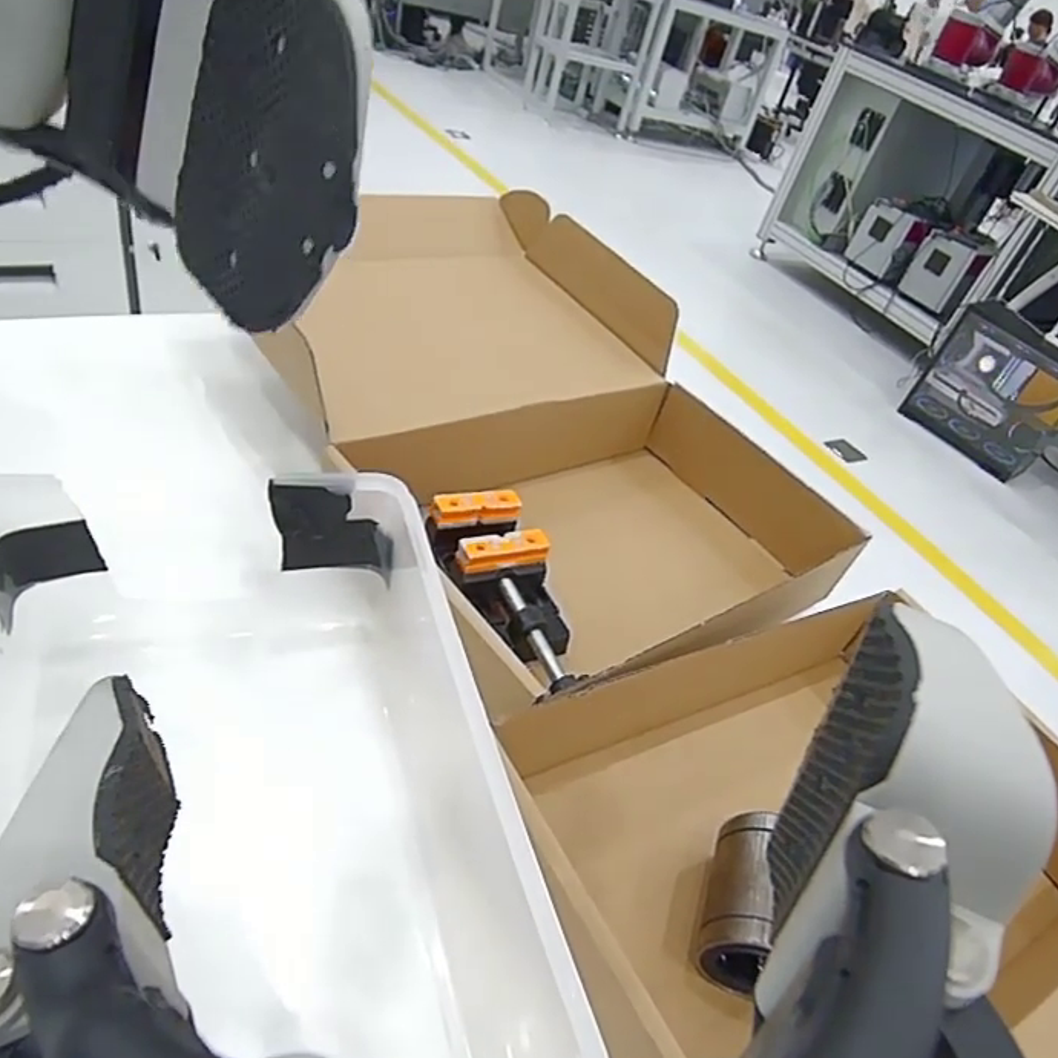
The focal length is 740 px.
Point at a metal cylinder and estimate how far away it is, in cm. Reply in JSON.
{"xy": [738, 902], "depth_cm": 32.3}
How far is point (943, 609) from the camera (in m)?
1.964
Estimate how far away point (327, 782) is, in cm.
36.5
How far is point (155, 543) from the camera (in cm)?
44.3
